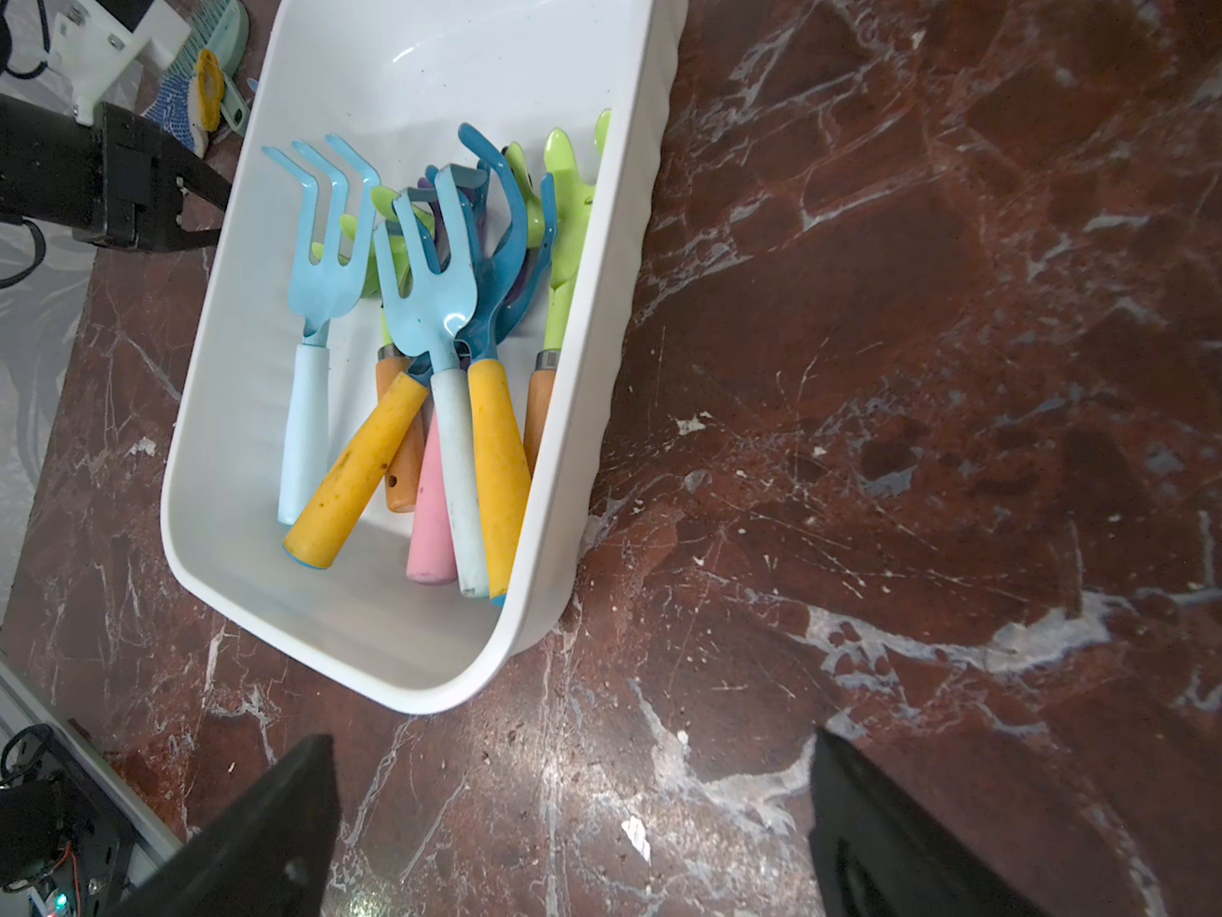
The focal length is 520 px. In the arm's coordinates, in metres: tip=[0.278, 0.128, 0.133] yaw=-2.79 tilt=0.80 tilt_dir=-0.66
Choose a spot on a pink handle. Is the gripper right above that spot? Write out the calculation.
Pink handle: pixel (428, 562)
Spot straight below the gripper: (723, 656)
Error right in the picture ≈ -0.133 m
Error up in the picture ≈ 0.034 m
Picture right, in the arm's axes = (cos(yaw), sin(yaw)) = (cos(-2.79), sin(-2.79)) = (-0.939, -0.344)
Picture up, in the arm's axes = (-sin(yaw), cos(yaw)) = (0.344, -0.939)
Move = error right × picture right + error up × picture up = -0.133 × (-0.939, -0.344) + 0.034 × (0.344, -0.939) = (0.137, 0.014) m
Goal = tip + move = (0.278, 0.128) + (0.137, 0.014) = (0.415, 0.142) m
Distance to move = √(0.137² + 0.014²) = 0.138 m
Lined up (within 0.02 m)? 0.138 ≥ 0.02, so no
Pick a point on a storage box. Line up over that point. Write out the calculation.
Storage box: pixel (383, 74)
Spot straight below the gripper: (723, 656)
Error right in the picture ≈ -0.204 m
Error up in the picture ≈ 0.332 m
Picture right, in the arm's axes = (cos(yaw), sin(yaw)) = (cos(-2.79), sin(-2.79)) = (-0.939, -0.344)
Picture up, in the arm's axes = (-sin(yaw), cos(yaw)) = (0.344, -0.939)
Move = error right × picture right + error up × picture up = -0.204 × (-0.939, -0.344) + 0.332 × (0.344, -0.939) = (0.306, -0.242) m
Goal = tip + move = (0.278, 0.128) + (0.306, -0.242) = (0.584, -0.114) m
Distance to move = √(0.306² + (-0.242)²) = 0.390 m
Lined up before the move (within 0.02 m)? 0.390 ≥ 0.02, so no
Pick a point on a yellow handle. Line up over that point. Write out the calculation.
Yellow handle: pixel (332, 513)
Spot straight below the gripper: (723, 656)
Error right in the picture ≈ -0.174 m
Error up in the picture ≈ 0.054 m
Picture right, in the arm's axes = (cos(yaw), sin(yaw)) = (cos(-2.79), sin(-2.79)) = (-0.939, -0.344)
Picture up, in the arm's axes = (-sin(yaw), cos(yaw)) = (0.344, -0.939)
Move = error right × picture right + error up × picture up = -0.174 × (-0.939, -0.344) + 0.054 × (0.344, -0.939) = (0.182, 0.009) m
Goal = tip + move = (0.278, 0.128) + (0.182, 0.009) = (0.460, 0.137) m
Distance to move = √(0.182² + 0.009²) = 0.182 m
Lined up before the move (within 0.02 m)? 0.182 ≥ 0.02, so no
